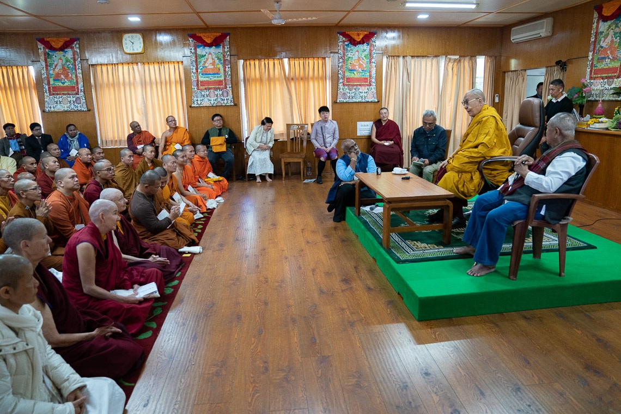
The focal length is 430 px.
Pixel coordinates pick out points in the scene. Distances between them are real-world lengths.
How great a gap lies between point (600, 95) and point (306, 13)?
4.08 meters

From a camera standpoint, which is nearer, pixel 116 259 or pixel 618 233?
pixel 116 259

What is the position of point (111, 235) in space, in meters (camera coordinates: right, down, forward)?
(-1.28, 0.18, 2.77)

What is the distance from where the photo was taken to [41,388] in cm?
158

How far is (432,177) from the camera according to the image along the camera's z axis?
18.4 ft

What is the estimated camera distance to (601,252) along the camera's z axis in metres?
3.33

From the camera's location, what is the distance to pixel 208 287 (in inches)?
130

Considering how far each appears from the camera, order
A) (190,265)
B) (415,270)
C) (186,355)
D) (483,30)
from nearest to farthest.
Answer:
(186,355) → (415,270) → (190,265) → (483,30)

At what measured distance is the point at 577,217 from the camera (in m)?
4.68

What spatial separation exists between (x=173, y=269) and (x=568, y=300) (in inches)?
113

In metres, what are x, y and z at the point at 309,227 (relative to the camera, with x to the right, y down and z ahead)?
(-0.01, 0.22, 4.75)

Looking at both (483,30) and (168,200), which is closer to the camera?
(168,200)

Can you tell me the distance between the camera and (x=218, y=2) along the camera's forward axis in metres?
5.46

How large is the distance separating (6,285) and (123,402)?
78 cm

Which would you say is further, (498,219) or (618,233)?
(618,233)

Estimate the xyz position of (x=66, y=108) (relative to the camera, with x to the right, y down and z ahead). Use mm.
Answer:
(-4381, -1763, 7730)

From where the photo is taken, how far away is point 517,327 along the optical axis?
2.58m

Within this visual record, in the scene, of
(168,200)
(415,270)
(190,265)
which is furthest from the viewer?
(168,200)

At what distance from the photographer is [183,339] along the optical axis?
257 cm

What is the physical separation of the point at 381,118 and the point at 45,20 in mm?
5375

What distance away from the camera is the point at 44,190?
14.8 ft

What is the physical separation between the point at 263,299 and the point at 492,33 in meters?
7.05

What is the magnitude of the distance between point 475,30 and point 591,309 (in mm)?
6380
